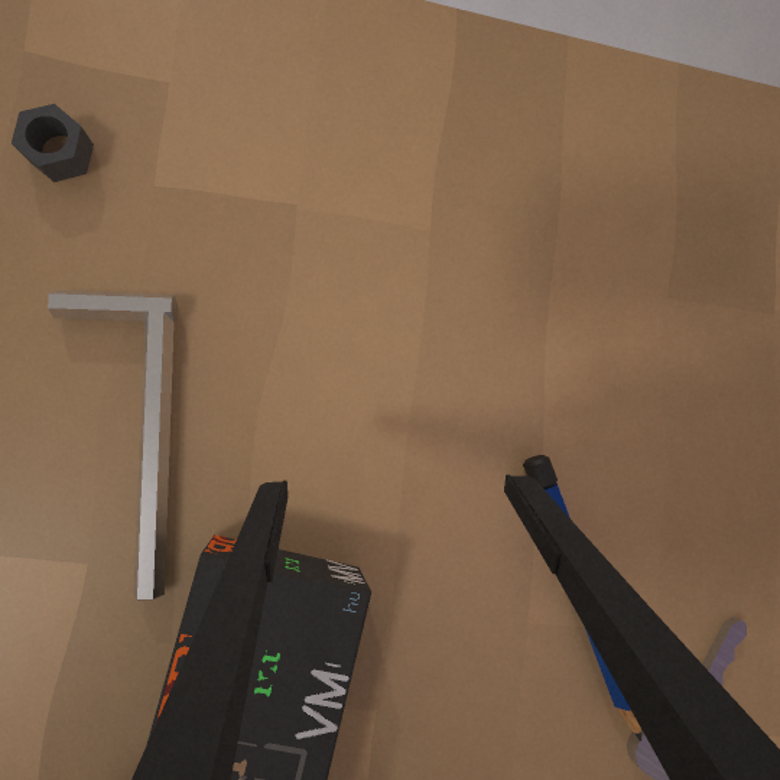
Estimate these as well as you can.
Looking down the gripper's axis, how far ahead of the tips is the nut near (49, 127)?
1. 2.7 inches
2. 12.9 inches
3. 5.9 inches
1
Tell me if the tool tip is pointed at the hex key near (150, 416) with no more than 1 inch of miss.
1. Yes
2. No
2
I need the distance from the fingertips to the box near (288, 660).
1. 0.4 inches
2. 0.7 inches
3. 1.2 inches
4. 2.1 inches
4
